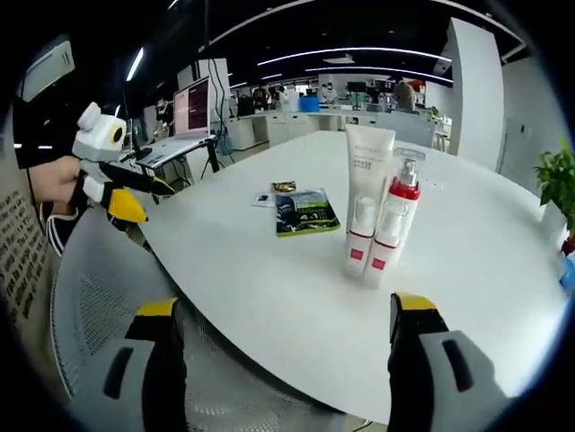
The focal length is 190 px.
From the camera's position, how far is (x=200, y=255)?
309mm

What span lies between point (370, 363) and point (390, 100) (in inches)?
175.89

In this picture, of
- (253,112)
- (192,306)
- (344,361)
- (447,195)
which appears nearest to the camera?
(344,361)

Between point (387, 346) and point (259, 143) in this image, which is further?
point (259, 143)

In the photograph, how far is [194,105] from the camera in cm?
59.7

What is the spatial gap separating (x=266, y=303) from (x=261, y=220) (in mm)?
189

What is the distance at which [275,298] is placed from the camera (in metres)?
0.23

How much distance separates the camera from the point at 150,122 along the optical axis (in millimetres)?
3354

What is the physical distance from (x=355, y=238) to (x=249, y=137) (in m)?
3.85

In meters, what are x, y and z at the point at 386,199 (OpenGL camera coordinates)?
(0.120, 0.019, -0.203)

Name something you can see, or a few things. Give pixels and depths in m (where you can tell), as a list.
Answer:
- tall white tube (368, 175): 0.211 m
- small red-labelled bottle (359, 238): 0.197 m
- green packet (305, 213): 0.377 m
- white desk (270, 278): 0.258 m
- red-capped pump bottle (406, 202)
- small gold sachet (284, 188): 0.482 m

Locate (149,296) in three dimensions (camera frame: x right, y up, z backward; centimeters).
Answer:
(-22.4, -13.4, -23.1)

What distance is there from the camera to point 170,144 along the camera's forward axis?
2.234ft

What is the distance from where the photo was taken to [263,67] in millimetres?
4344

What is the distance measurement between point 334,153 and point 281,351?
2.296ft

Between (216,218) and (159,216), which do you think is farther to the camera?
(159,216)

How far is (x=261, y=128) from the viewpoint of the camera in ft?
11.84

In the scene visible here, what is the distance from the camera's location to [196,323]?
0.20 metres
